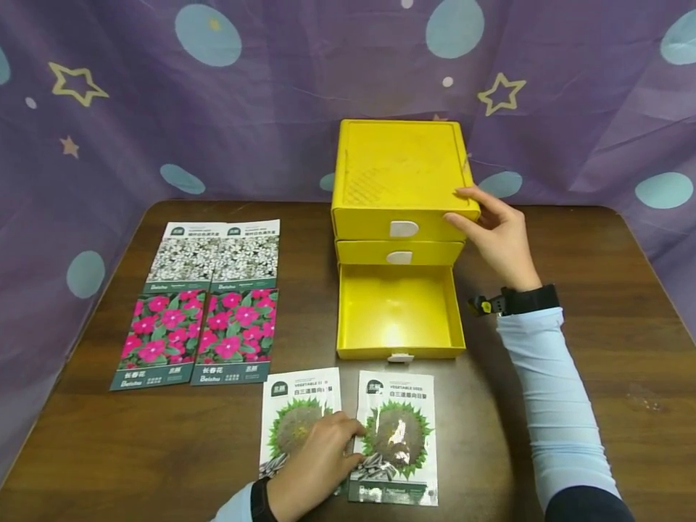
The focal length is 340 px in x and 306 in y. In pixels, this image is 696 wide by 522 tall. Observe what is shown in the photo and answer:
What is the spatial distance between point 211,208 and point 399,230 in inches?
18.32

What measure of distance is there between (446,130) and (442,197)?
0.153 meters

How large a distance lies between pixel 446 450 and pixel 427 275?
0.964 feet

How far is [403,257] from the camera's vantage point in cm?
50.5

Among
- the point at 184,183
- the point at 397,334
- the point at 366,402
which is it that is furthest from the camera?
the point at 184,183

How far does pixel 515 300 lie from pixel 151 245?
0.648m

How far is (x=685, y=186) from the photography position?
568 mm

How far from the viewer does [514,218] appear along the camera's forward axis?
39.7 cm

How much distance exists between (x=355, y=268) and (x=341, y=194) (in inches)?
8.17

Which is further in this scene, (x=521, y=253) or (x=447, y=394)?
(x=447, y=394)

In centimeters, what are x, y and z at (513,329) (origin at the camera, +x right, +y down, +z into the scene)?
(19.7, 9.0, 38.9)

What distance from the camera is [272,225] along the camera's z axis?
696 millimetres

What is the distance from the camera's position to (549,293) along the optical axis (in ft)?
1.230

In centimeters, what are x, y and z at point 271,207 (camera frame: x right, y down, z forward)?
(-15.8, -12.4, 72.4)

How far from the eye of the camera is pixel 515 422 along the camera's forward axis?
47.2 cm

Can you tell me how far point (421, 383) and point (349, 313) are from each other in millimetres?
169

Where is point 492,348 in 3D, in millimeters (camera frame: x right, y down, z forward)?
(235, 159, 539)

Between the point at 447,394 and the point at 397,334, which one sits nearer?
the point at 447,394

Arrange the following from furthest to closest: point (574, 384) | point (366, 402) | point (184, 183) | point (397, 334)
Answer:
1. point (184, 183)
2. point (397, 334)
3. point (366, 402)
4. point (574, 384)

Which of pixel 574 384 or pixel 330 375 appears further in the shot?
pixel 330 375

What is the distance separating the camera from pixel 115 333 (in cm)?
57.7

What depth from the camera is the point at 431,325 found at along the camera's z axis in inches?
21.72

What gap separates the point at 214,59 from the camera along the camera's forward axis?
0.447 metres
